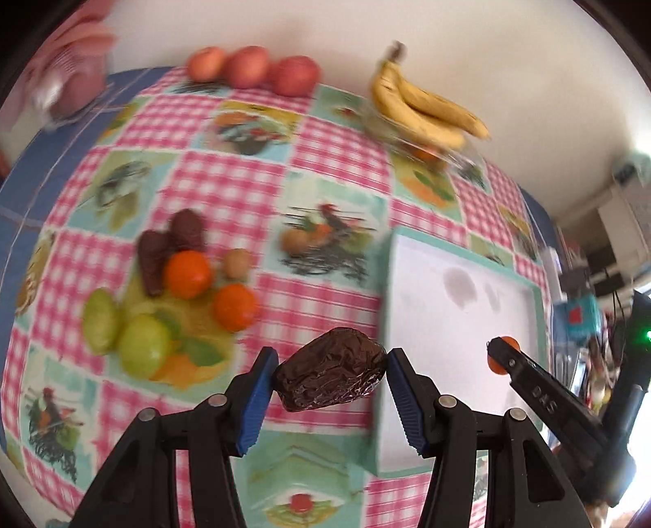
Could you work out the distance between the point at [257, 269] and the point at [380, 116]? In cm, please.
Best guess: 24 centimeters.
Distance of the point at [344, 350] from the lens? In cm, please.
Its depth is about 10 centimeters.
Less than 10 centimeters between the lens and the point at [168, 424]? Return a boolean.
True
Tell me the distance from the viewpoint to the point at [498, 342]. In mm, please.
171 millimeters.
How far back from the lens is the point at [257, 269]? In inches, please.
I'd estimate 8 inches.
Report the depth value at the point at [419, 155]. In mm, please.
About 342 millimeters.
